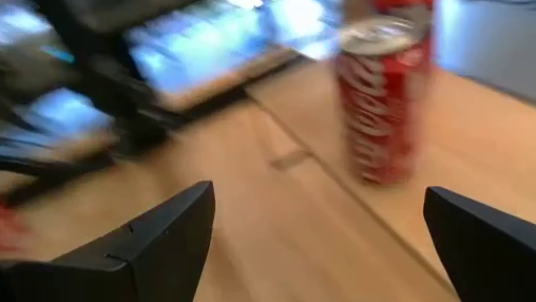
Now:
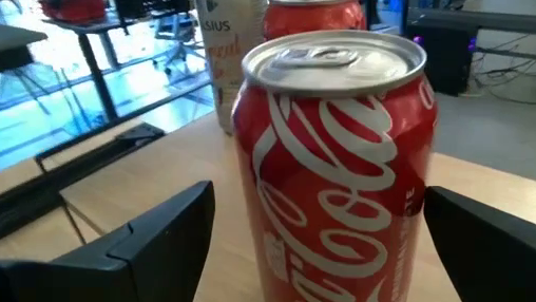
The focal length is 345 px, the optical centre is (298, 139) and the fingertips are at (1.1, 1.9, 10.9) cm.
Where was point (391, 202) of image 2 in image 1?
[386, 101]
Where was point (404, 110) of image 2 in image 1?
[391, 64]
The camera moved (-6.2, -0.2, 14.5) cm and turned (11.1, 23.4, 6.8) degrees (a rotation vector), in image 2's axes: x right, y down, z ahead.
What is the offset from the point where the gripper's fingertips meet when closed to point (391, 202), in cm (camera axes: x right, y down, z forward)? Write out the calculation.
Same point in image 1: (386, 101)
Lens distortion: small
Corrected for the turn = (386, 101) rotated by (-11.1, -23.4, -6.8) degrees = (242, 167)
Disparity in x = 242 - 391 = -149 px
Pixels from centre = 242 - 298 = -56 px
Depth = (focal length * move right - pixels from centre * move ahead) / disparity = (345 * (-6.2) - (-56) * 14.5) / (-149) = (-2139 - (-812)) / (-149) = -1327 / (-149) = 8.9 cm
Right of the camera = (x - centre x) * depth / focal length = (391 - 298) * 8.9 / 345 = 2.4 cm
Down from the camera = (y - centre y) * depth / focal length = (202 - 139) * 8.9 / 345 = 1.6 cm
Offset = (right, down, depth) - fingertips = (2.4, 1.6, 8.9) - (1.1, 1.9, 10.9) = (1.3, -0.3, -2.0) cm
Between the fingers? yes
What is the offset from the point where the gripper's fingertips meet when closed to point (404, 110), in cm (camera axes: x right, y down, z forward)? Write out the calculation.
Same point in image 1: (391, 64)
Lens distortion: small
Corrected for the turn = (391, 64) rotated by (-11.1, -23.4, -6.8) degrees = (242, 132)
Disparity in x = 242 - 404 = -162 px
Pixels from centre = 242 - 298 = -56 px
Depth = (focal length * move right - pixels from centre * move ahead) / disparity = (345 * (-6.2) - (-56) * 14.5) / (-162) = (-2139 - (-812)) / (-162) = -1327 / (-162) = 8.2 cm
Right of the camera = (x - centre x) * depth / focal length = (404 - 298) * 8.2 / 345 = 2.5 cm
Down from the camera = (y - centre y) * depth / focal length = (110 - 139) * 8.2 / 345 = -0.7 cm
Offset = (right, down, depth) - fingertips = (2.5, -0.7, 8.2) - (1.1, 1.9, 10.9) = (1.4, -2.6, -2.7) cm
Between the fingers? no
